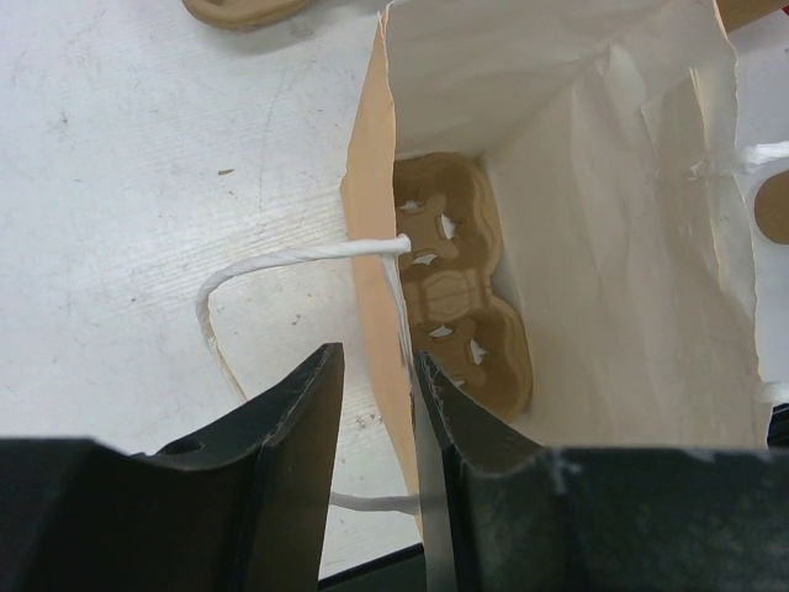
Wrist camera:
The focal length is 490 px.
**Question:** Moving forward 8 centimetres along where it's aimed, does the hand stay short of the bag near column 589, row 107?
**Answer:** yes

